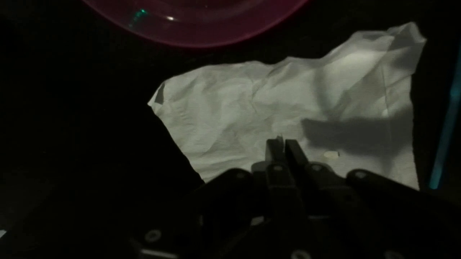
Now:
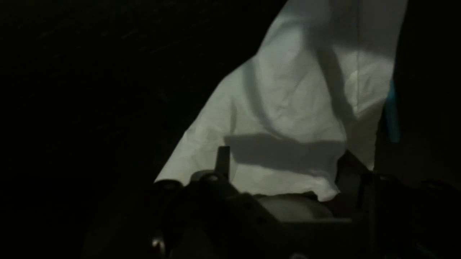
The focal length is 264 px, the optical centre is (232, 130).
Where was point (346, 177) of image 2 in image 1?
on the gripper
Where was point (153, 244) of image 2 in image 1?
on the gripper
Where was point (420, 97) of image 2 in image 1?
out of view
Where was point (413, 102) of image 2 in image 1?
out of view
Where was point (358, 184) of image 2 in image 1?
on the gripper
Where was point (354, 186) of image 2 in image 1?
on the gripper
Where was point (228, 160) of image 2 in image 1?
on the gripper
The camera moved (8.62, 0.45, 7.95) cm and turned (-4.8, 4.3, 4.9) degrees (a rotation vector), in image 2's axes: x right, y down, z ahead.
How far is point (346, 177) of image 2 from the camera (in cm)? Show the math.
In image 1: it moves with the camera, so can't triangulate
Depth ≈ 15.1 cm
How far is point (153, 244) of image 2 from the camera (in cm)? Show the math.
In image 1: it moves with the camera, so can't triangulate
Depth ≈ 8.3 cm
